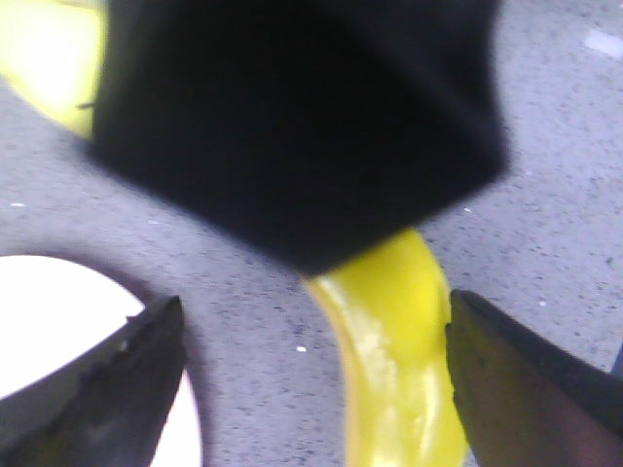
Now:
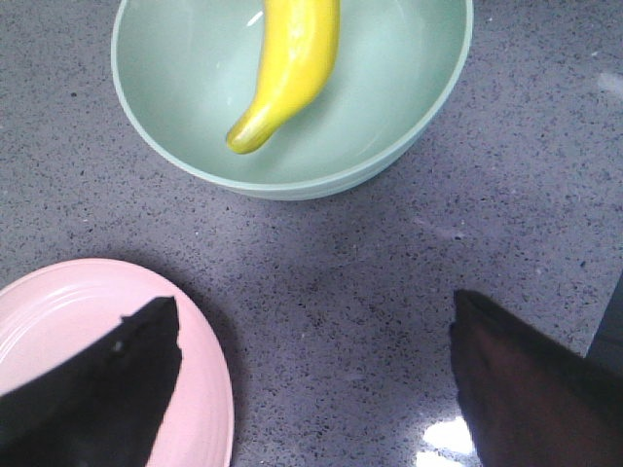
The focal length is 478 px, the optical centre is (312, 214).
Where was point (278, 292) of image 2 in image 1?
[252, 293]
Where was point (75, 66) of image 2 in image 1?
hidden
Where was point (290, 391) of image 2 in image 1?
[267, 411]
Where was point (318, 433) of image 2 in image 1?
[301, 459]
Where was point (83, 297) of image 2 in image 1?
[15, 300]
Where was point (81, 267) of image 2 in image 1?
[9, 265]
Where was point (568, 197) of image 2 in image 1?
[592, 179]
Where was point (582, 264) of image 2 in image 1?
[608, 260]
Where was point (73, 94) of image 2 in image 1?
hidden
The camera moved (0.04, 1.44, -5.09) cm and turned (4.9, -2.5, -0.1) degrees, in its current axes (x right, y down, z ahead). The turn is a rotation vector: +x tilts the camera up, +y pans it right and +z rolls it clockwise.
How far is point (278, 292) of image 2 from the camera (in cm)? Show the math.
In image 1: (252, 293)
Lens distortion: small
With the camera's turn undone = (252, 293) rotated by (-4.9, 2.5, 0.1) degrees = (272, 335)
Disparity in y = 335 - 292 = 43 px
Pixels from centre = 335 - 214 = 121 px
Depth = (focal length × move down - pixels from centre × move ahead) / disparity = (478 × 1.44 - 121 × (-5.09)) / 43 = (688.32 - (-615.89)) / 43 = 1304.21 / 43 = 30.3 cm
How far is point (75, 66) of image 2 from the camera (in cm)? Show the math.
In image 1: hidden, so can't triangulate
Depth by eye ≈ 37.7 cm
